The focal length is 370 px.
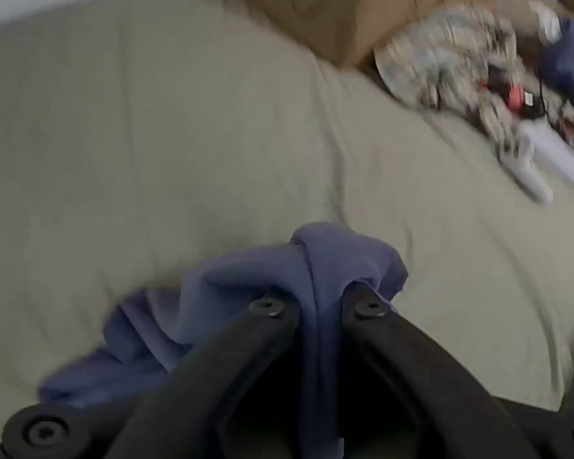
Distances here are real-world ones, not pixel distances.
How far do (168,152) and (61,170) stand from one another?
0.151 m

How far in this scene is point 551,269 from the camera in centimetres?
42.3

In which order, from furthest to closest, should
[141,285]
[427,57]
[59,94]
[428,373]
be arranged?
[427,57] → [59,94] → [141,285] → [428,373]

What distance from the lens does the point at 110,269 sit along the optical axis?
1.247 ft

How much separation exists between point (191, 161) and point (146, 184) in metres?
0.067

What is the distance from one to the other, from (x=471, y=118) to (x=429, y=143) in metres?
0.125

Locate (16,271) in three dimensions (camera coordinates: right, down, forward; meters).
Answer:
(-0.303, 0.068, 0.358)

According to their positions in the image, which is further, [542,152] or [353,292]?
[542,152]

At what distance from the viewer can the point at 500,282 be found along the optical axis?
0.413m

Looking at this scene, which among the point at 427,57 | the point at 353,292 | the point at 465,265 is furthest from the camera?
the point at 427,57

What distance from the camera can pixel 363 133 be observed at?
0.540 metres

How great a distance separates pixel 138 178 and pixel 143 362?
23.6cm

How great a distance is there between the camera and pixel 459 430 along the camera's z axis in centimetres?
5.6

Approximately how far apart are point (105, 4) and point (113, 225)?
638mm

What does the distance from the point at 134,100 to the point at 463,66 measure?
1.951ft

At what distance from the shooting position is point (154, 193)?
44.2cm

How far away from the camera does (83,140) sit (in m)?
0.473

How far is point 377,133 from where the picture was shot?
543mm

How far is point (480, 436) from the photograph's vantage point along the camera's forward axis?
53 mm

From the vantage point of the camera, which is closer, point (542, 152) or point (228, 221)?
point (228, 221)

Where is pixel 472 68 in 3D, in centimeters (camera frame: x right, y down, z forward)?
(36.2, -29.7, 61.1)

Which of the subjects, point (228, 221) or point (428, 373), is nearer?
point (428, 373)

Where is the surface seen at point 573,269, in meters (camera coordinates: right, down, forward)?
(0.389, 0.084, 0.424)
